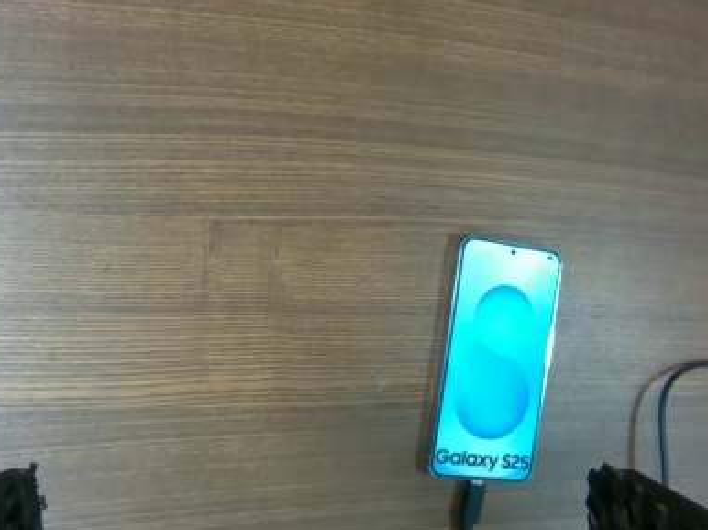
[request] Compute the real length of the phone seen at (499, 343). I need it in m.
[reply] around 0.146 m
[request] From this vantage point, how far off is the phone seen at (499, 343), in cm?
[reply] 36.5 cm from the camera.
